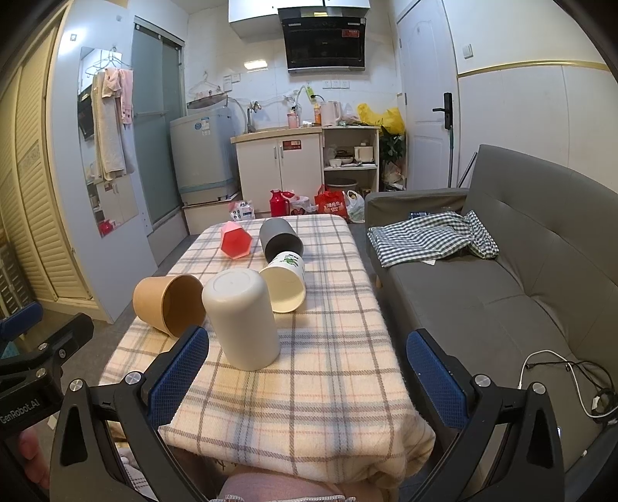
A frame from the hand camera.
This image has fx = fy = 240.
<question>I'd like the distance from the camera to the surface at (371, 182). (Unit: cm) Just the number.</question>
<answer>210</answer>
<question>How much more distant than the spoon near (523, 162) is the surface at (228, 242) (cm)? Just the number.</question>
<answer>no spoon in view</answer>
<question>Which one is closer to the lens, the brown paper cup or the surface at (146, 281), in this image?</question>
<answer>surface at (146, 281)</answer>
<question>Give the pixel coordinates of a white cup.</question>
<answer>(241, 317)</answer>
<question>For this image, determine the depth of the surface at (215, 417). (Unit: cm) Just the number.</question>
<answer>19</answer>
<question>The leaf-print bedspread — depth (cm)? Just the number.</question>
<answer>not found</answer>
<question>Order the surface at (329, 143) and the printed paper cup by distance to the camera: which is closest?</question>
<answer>printed paper cup</answer>
